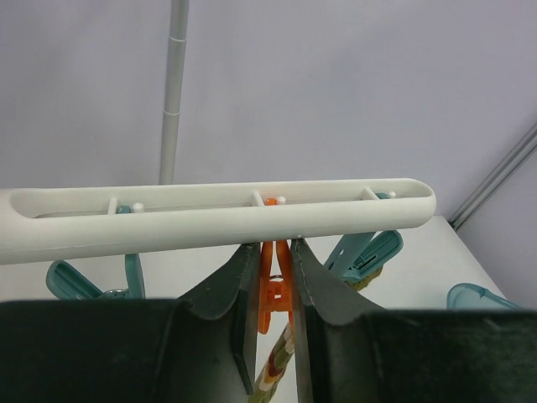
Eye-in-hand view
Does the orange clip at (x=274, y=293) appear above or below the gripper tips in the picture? below
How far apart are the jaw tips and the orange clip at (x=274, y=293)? 2.2 cm
